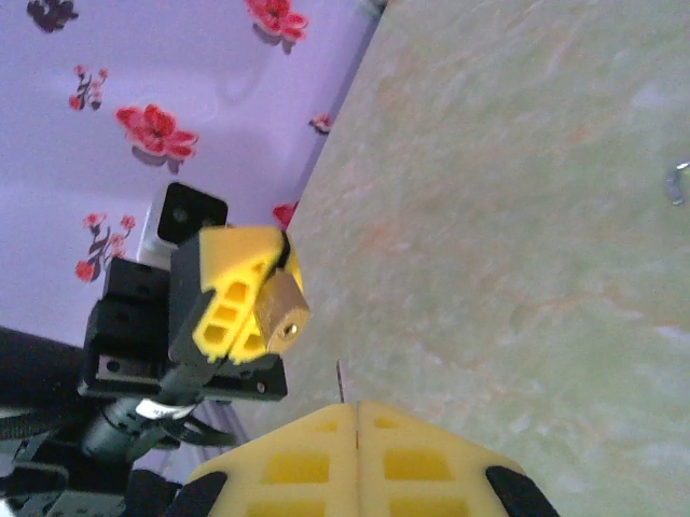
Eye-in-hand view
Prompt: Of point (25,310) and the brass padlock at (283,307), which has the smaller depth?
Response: brass padlock at (283,307)

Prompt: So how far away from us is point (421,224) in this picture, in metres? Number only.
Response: 0.389

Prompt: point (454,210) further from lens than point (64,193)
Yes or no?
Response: no

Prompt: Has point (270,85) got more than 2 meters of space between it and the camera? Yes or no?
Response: no

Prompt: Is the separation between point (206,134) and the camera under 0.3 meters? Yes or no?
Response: no

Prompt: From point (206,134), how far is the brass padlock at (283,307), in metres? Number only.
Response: 0.585

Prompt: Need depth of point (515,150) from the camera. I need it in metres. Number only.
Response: 0.328

